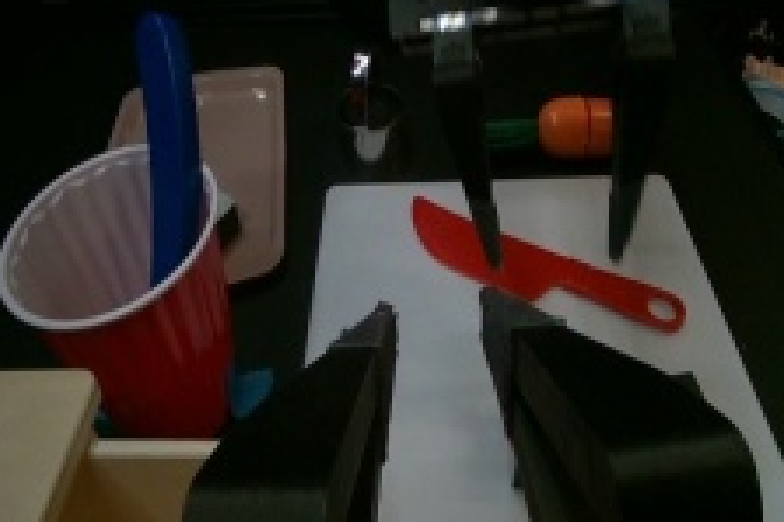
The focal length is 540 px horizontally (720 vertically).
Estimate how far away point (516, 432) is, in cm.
12.2
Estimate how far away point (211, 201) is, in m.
0.250
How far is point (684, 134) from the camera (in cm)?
42.7
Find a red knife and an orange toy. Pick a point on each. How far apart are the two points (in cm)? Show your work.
Red knife: at (540, 271), depth ~ 34.7 cm
Orange toy: at (582, 124), depth ~ 39.4 cm
Difference across the image ~ 8.8 cm
Depth difference = 39.4 - 34.7 = 4.7 cm
Distance = sqrt(difference across the image**2 + depth difference**2) = sqrt(8.8**2 + 4.7**2) = 10.0 cm
